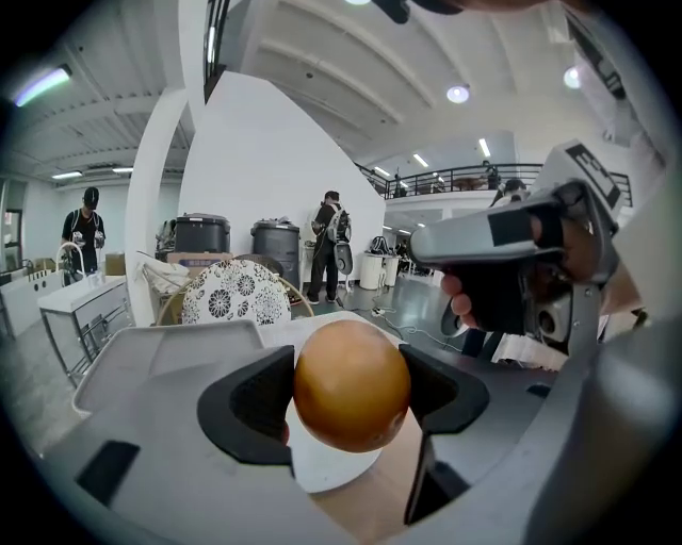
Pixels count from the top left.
more distant of pixel [424, 138] / pixel [201, 211]: Pixel [424, 138].
more distant of pixel [445, 343] / pixel [354, 281]: Pixel [354, 281].
more distant of pixel [327, 149] / pixel [440, 212]: Pixel [440, 212].
distance between pixel [445, 343] and pixel [327, 149]: 3.47m.
measured depth of pixel [457, 212]: 4.02m.
real distance pixel [440, 212] to pixel [354, 281]: 3.81m.
distance between pixel [424, 138] and pixel [201, 211]: 7.29m.
